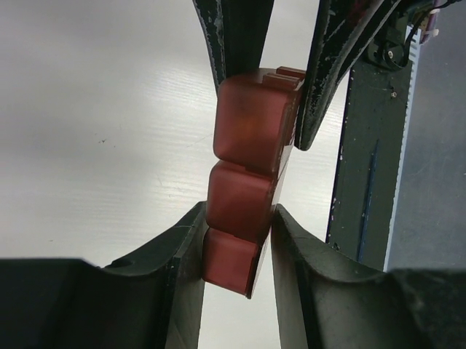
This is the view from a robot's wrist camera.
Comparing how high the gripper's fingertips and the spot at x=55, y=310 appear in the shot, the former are higher.
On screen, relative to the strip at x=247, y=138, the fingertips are lower.
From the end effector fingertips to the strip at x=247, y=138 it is 7.2 cm.
